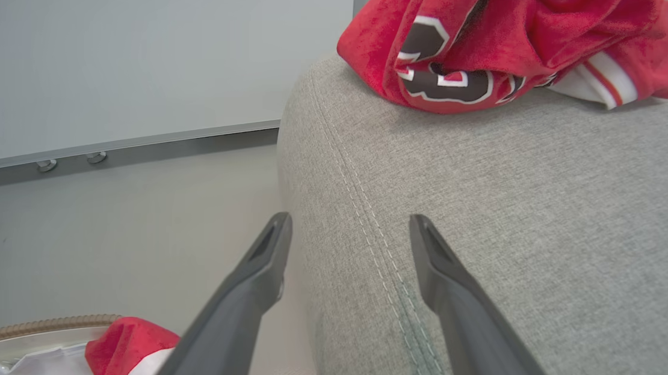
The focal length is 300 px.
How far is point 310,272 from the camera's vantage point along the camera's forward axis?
0.657ft

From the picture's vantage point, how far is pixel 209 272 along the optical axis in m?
0.48

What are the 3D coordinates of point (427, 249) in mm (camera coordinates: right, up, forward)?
(28, -19, 87)

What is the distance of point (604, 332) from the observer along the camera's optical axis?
0.10m

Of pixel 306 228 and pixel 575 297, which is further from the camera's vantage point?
pixel 306 228

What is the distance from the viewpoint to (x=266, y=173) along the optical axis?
0.63 m

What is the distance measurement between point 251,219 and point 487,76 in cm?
47.7

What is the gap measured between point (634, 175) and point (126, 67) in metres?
0.64

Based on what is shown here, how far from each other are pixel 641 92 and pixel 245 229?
1.721 ft

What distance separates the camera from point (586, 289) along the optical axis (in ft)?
0.36

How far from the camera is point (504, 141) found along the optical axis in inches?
6.54

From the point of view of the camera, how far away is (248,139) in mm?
707

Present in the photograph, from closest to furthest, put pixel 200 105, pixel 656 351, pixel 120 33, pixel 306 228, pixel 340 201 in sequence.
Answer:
pixel 656 351
pixel 340 201
pixel 306 228
pixel 120 33
pixel 200 105

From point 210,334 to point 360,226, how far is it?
0.368 ft

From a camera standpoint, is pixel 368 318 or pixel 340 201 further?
pixel 340 201

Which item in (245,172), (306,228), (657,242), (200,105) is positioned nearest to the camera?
(657,242)

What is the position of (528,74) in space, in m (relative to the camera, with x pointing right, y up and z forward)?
(0.099, 0.058, 0.148)

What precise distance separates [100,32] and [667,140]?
0.65 metres

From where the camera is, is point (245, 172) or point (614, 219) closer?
point (614, 219)

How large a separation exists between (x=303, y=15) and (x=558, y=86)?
43.4 centimetres

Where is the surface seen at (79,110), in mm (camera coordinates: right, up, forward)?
(-451, 136, 517)

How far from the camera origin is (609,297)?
0.11 metres

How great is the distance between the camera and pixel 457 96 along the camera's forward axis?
163 mm
